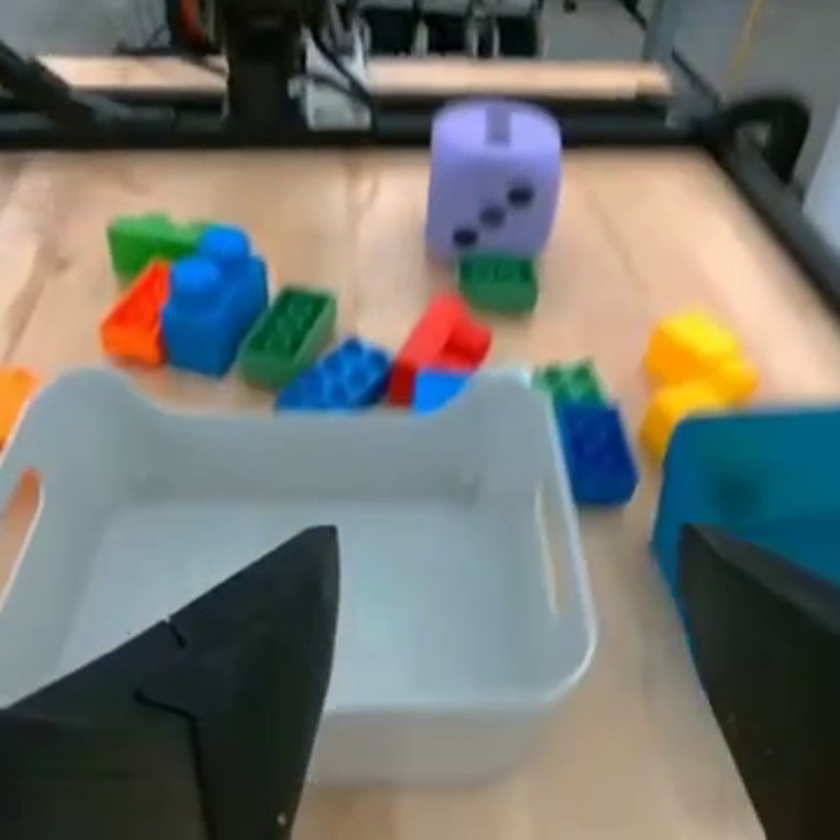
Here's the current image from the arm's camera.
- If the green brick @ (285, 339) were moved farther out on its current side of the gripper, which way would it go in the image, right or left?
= left
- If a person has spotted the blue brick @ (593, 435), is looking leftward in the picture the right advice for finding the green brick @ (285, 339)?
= yes
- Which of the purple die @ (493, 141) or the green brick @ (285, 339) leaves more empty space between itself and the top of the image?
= the green brick
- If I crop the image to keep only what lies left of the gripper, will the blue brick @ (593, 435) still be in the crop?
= no
